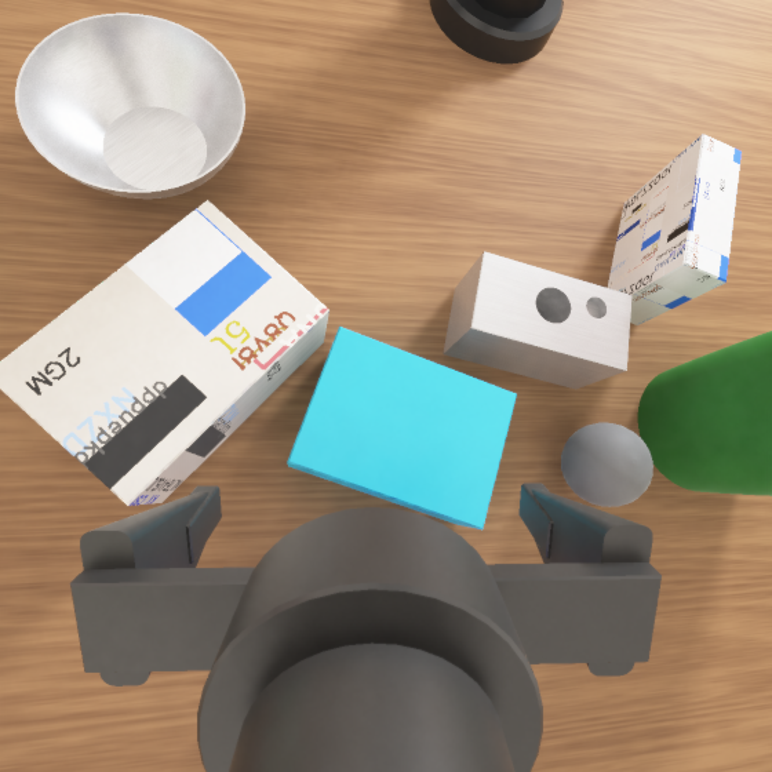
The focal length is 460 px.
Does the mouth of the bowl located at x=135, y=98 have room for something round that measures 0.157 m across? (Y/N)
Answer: N
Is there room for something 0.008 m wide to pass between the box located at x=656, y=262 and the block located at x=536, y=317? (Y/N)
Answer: Y
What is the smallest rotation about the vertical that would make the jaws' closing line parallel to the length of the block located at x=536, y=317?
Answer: Roughly 12 deg
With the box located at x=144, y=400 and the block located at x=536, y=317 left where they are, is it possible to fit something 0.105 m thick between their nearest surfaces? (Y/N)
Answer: N
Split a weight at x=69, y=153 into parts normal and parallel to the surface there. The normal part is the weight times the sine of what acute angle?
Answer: Roughly 38 deg
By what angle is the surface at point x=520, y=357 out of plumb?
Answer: Roughly 0 deg
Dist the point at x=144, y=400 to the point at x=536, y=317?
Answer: Roughly 0.177 m
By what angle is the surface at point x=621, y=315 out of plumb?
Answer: Roughly 90 deg
